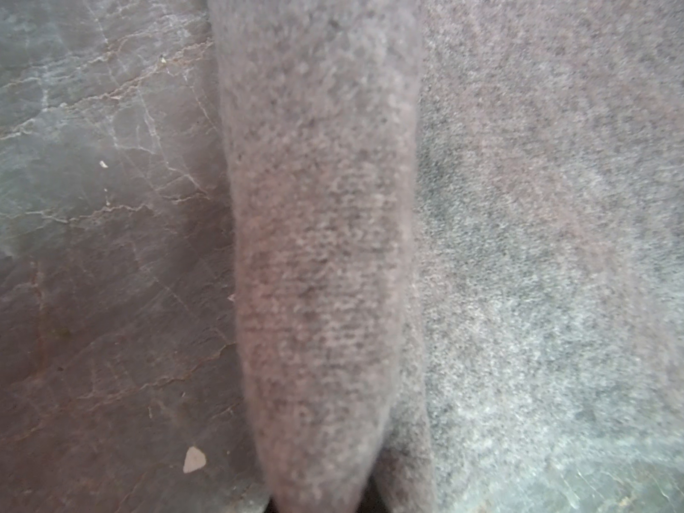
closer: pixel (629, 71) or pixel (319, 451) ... pixel (319, 451)
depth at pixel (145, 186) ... 121 mm
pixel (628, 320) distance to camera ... 119 mm
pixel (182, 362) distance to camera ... 114 mm
